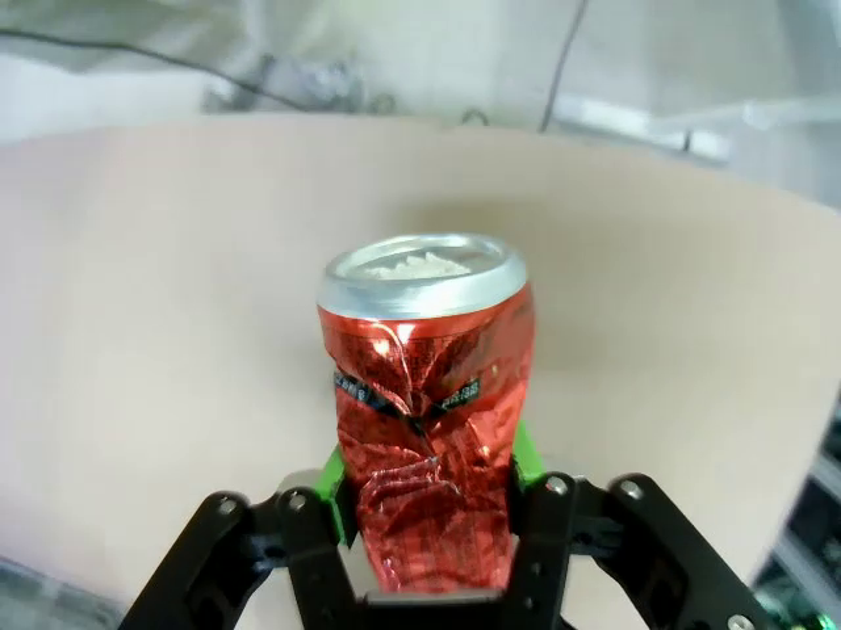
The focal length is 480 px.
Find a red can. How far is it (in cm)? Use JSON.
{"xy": [427, 314], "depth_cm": 11.1}
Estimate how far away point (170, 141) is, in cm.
17.4
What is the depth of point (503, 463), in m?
0.122
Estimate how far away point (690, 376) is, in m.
0.215
